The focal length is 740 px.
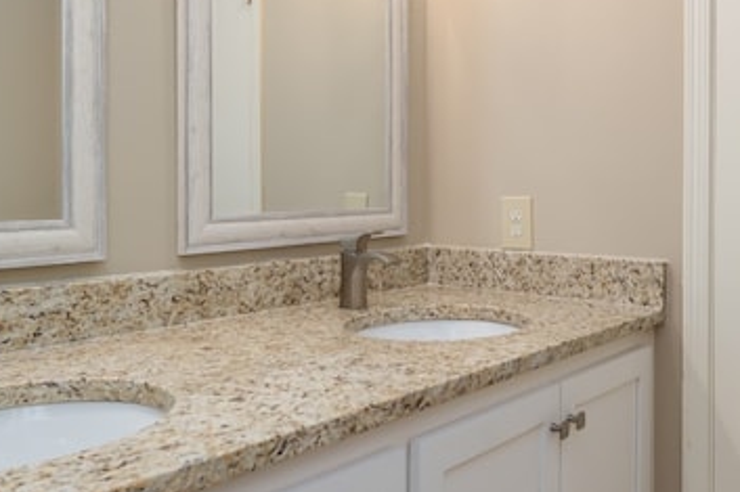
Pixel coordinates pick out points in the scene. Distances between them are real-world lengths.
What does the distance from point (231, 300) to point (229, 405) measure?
0.56m

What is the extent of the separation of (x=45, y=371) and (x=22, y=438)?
10 cm

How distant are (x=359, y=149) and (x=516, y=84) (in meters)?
0.40

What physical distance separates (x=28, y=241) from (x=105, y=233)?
125mm

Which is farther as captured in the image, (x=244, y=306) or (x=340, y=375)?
(x=244, y=306)

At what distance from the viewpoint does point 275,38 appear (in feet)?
5.02

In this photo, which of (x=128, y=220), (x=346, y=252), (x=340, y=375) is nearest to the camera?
(x=340, y=375)

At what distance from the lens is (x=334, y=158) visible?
1683mm

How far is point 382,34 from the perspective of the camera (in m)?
1.76

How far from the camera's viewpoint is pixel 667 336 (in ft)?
5.04

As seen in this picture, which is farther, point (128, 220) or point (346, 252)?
point (346, 252)

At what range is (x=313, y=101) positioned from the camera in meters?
1.63

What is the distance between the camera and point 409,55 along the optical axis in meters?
1.83

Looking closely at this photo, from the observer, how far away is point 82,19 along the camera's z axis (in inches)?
46.7

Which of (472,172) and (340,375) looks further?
(472,172)

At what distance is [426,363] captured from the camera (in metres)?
1.10

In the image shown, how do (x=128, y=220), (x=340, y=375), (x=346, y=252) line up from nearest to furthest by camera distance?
(x=340, y=375) < (x=128, y=220) < (x=346, y=252)

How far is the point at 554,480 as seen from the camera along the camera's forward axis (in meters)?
1.26

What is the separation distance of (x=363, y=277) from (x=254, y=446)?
0.81m

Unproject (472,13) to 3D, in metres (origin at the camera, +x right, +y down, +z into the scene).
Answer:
(0.25, -0.58, 1.78)

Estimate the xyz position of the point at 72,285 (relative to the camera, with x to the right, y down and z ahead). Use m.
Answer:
(-0.47, 0.06, 1.20)

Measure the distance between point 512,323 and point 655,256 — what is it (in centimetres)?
34

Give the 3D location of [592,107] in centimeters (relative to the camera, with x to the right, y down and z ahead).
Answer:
(49, -31, 160)
